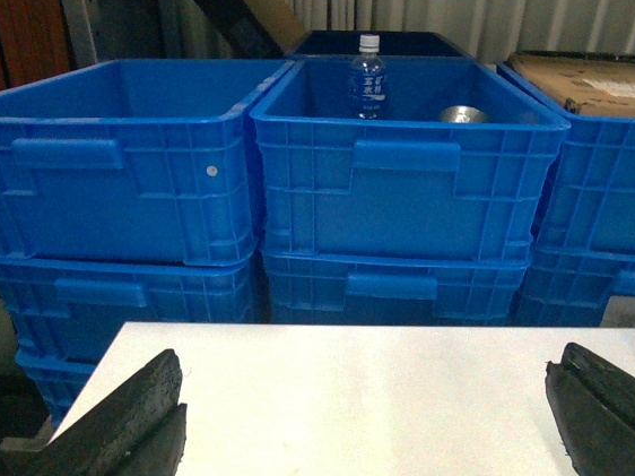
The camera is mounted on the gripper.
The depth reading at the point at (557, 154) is 0.446 metres.
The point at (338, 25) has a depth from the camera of 1.749 metres.
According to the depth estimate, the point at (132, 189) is 0.458 metres from the camera.
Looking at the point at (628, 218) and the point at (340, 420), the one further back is the point at (628, 218).
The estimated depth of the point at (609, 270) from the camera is 0.531 metres.
